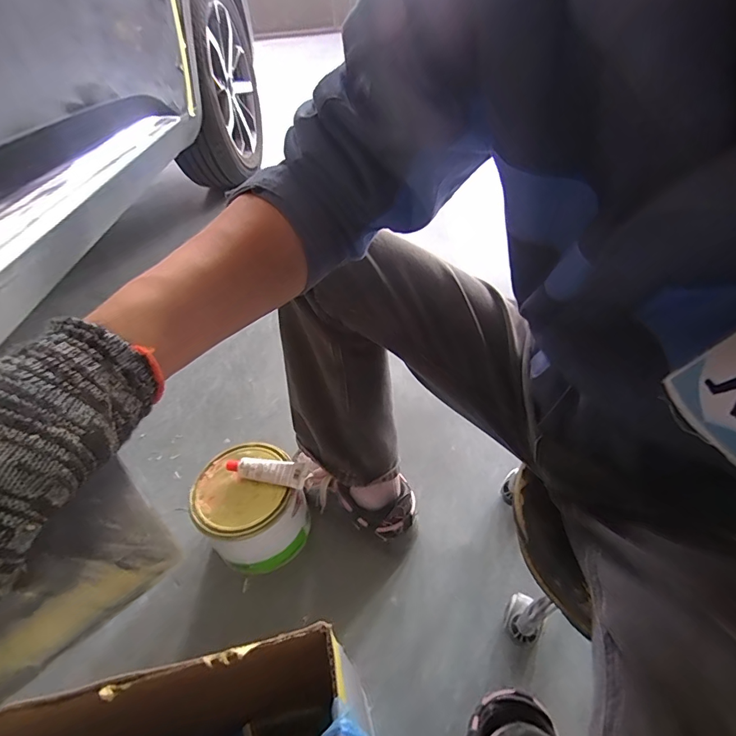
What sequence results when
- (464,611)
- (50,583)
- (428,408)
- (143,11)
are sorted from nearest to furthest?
1. (50,583)
2. (464,611)
3. (428,408)
4. (143,11)

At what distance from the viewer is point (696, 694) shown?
22.5cm

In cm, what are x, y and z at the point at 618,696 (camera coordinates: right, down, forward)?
(14.0, 18.4, 24.4)

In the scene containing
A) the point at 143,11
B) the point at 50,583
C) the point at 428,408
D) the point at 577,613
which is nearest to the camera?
the point at 50,583

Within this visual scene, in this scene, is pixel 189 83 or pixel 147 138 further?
pixel 189 83

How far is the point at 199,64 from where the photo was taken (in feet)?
4.525

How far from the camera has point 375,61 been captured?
0.871ft

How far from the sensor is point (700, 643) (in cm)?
25.0

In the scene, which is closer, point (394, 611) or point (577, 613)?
point (577, 613)

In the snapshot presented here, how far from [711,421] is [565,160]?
0.156 meters

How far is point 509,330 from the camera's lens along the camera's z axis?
0.516m

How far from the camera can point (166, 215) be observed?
1.713m

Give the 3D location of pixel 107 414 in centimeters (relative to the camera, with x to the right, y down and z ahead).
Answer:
(-10.4, 1.9, 17.5)

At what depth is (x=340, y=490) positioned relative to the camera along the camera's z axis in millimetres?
674

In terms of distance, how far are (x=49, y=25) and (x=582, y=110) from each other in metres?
1.022

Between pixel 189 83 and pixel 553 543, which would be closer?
pixel 553 543

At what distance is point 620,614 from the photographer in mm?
290

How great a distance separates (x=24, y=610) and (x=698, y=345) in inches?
12.80

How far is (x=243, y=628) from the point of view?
630 millimetres

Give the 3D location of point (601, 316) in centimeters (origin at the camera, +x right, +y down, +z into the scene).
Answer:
(14.5, -3.2, 27.2)

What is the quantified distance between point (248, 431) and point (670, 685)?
0.803 metres

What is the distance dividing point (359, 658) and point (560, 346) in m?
0.534

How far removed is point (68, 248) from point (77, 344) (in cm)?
81.4
